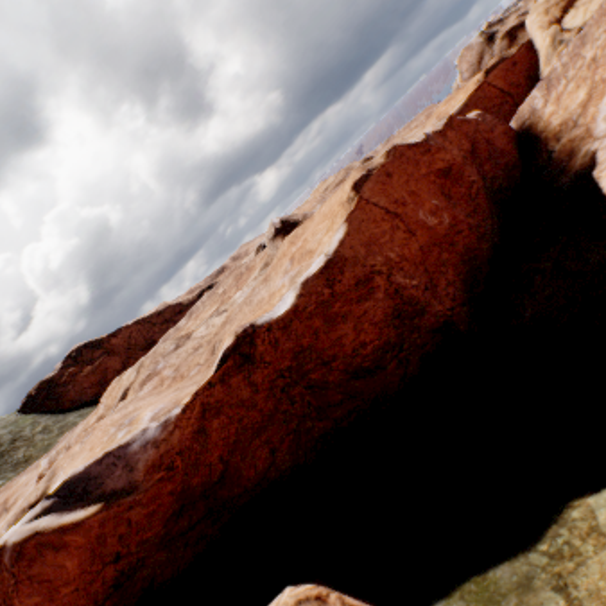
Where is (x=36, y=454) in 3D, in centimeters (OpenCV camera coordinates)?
(-2506, 1418, 5087)

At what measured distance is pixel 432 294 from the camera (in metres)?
25.8

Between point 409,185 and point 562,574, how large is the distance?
57.0ft

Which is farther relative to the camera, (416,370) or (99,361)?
(99,361)

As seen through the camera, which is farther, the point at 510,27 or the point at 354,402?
the point at 510,27

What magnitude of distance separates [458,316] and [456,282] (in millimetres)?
1701

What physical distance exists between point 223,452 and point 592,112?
2689cm

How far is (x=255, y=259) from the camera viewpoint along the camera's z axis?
5143 centimetres

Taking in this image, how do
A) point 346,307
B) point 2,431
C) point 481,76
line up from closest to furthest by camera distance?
point 346,307, point 481,76, point 2,431

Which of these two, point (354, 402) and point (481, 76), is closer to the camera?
point (354, 402)

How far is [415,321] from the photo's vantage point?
2533 centimetres

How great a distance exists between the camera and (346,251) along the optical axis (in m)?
22.7

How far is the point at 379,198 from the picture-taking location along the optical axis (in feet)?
83.6

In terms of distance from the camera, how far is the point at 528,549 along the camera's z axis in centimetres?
1549

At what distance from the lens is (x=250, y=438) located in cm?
2248

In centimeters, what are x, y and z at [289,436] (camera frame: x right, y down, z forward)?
(-72, 547, 2374)

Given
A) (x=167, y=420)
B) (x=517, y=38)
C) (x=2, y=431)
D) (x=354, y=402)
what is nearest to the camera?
(x=167, y=420)

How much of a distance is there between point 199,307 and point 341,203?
29.8 meters

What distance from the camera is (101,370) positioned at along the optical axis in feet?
210

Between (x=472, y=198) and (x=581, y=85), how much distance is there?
1035 cm

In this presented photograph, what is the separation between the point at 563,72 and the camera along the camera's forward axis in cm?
3763

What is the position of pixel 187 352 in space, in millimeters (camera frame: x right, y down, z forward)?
(-6371, 2643, 30232)

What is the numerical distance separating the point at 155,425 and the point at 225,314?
11.7 meters
